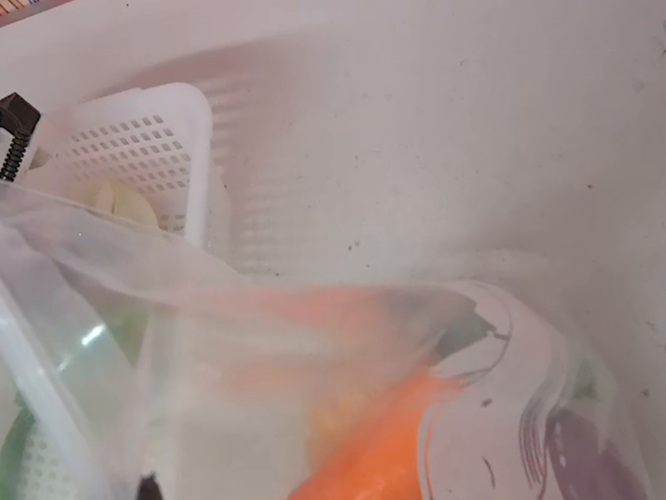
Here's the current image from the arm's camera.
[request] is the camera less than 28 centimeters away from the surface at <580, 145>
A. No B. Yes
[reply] A.
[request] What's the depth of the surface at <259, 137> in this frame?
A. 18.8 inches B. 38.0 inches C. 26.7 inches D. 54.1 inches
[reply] A.
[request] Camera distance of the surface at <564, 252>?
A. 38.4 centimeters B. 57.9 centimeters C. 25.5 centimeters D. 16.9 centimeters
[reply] A.
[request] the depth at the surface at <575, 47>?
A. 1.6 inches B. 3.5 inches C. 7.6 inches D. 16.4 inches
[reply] D.
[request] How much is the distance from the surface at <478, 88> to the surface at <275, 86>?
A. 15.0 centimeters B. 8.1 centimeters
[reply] A.
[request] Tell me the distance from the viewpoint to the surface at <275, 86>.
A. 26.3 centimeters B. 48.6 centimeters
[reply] B.
